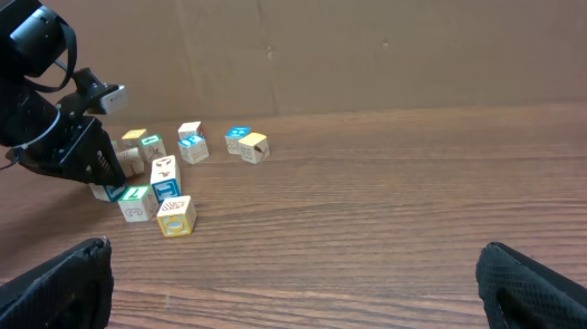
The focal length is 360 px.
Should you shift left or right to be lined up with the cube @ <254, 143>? Left, that's it.
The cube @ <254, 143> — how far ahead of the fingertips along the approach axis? 37.4cm along the approach axis.
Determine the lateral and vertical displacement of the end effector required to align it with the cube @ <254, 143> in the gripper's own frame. Go 7.1cm to the left and 15.8cm down.
